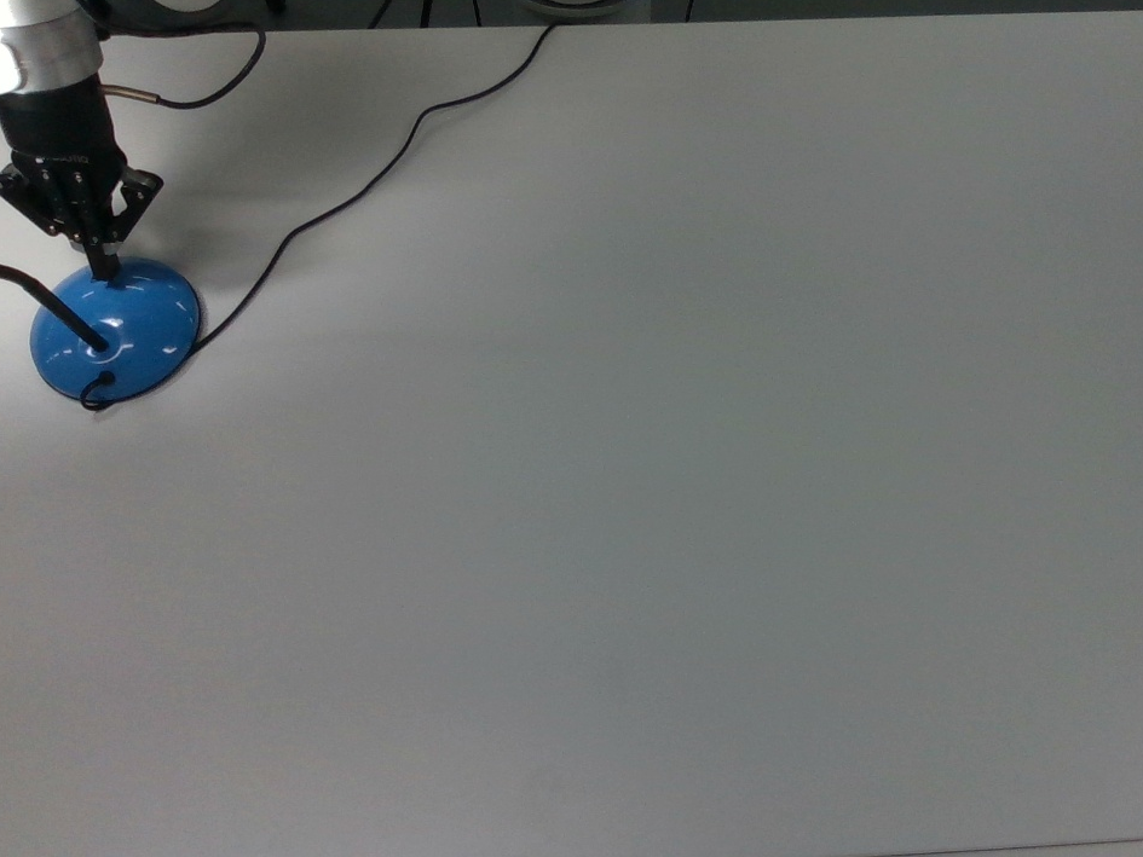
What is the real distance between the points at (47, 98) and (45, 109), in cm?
1.1
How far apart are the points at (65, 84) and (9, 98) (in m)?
0.05
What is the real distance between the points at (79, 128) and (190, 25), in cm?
14.4
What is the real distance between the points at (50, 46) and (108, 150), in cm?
9.4
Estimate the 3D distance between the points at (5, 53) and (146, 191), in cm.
13.8
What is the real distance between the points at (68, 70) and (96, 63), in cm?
2.6
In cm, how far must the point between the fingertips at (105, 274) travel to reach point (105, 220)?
5.2
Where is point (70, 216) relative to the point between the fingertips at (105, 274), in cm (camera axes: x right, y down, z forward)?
0.1, -3.8, -5.5
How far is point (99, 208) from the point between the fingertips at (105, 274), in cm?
6.9
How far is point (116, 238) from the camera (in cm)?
86.0
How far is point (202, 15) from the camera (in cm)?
70.1
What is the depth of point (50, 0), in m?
0.72
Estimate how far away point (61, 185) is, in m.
0.83
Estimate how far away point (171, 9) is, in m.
0.69
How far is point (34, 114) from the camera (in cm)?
76.4
